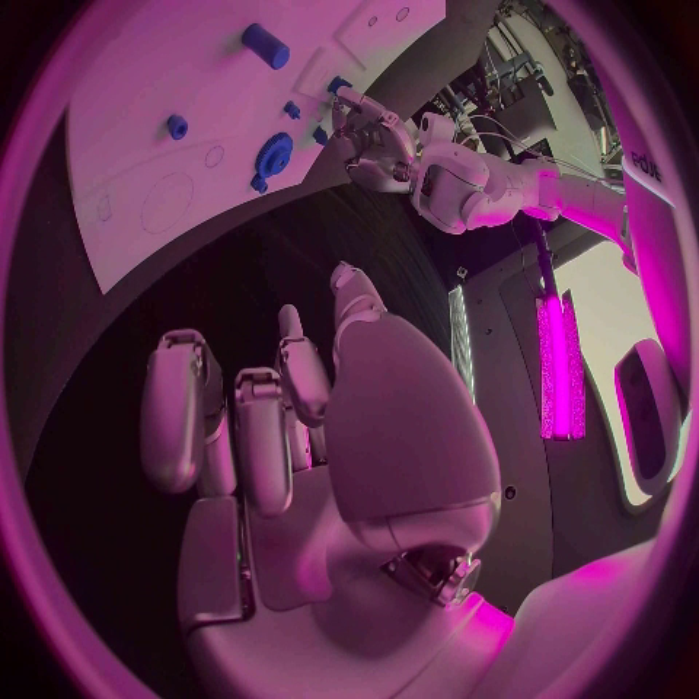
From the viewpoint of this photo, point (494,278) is 205.9 centimetres away.
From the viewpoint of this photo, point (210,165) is 14.6 centimetres away.
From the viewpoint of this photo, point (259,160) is 20.2 centimetres away.
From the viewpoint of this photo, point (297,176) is 34.3 centimetres away.
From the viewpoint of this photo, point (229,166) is 17.3 centimetres away.
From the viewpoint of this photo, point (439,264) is 248.4 centimetres away.
